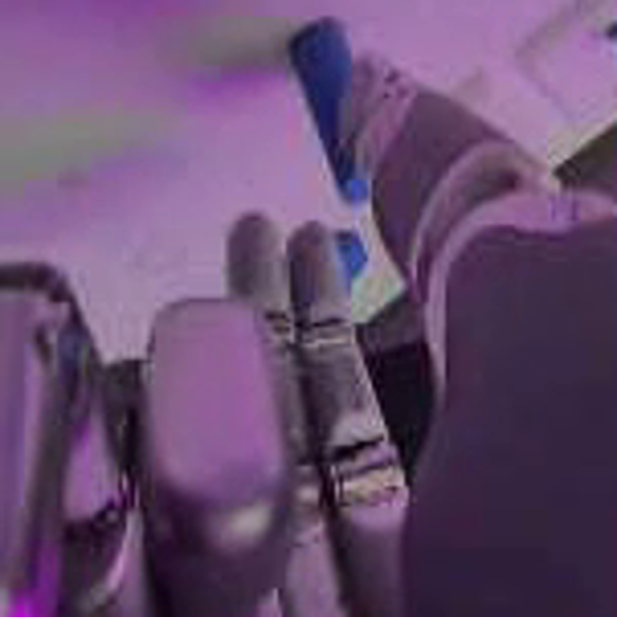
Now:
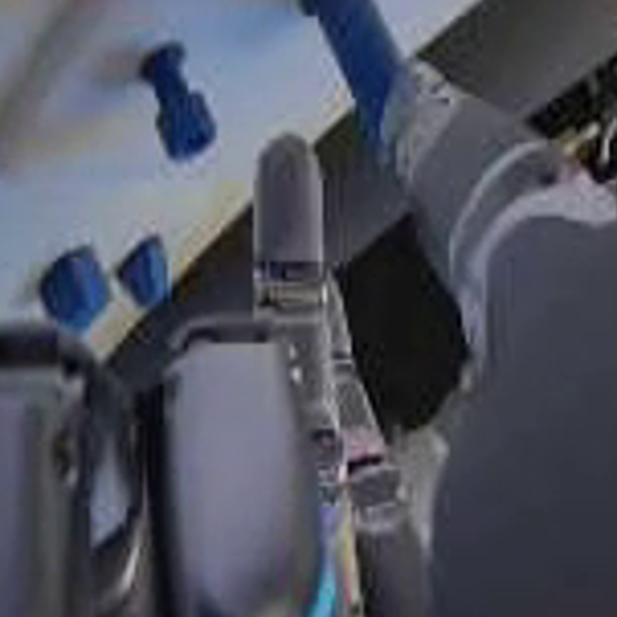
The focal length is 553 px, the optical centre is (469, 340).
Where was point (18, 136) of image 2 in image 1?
[541, 41]
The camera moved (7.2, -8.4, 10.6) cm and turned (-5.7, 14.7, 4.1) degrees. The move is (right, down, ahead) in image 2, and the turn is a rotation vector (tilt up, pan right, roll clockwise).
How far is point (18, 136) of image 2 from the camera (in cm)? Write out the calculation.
In image 1: (541, 41)
Lens distortion: too large to triangulate
Estimated depth ≈ 9.9 cm
